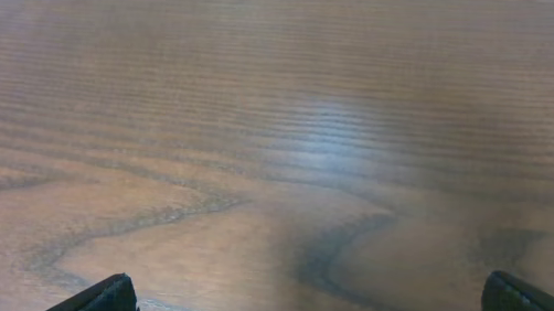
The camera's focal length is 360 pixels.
1. Give me the depth of the surface at (83, 304). Use a full sentence.
From the viewpoint of this photo, the surface at (83, 304) is 3.0 in away.
2. The surface at (266, 23) — depth? Use a full sentence.
The range from the camera to the surface at (266, 23) is 10.3 in.
3. What distance separates the surface at (366, 310) from the camera? Tell me briefly.
The depth at the surface at (366, 310) is 6.6 in.
